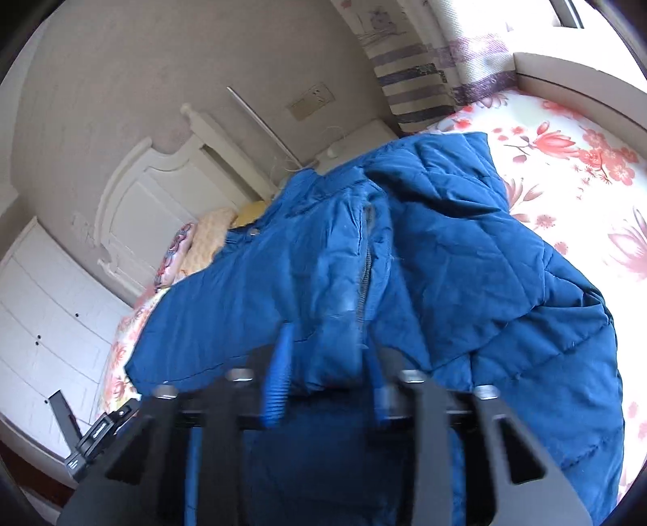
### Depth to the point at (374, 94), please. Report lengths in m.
0.776 meters

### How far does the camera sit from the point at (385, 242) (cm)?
14.1 centimeters

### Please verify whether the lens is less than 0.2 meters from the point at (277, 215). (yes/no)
no

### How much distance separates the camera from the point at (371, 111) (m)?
0.825 meters

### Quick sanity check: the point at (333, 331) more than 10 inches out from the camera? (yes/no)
no

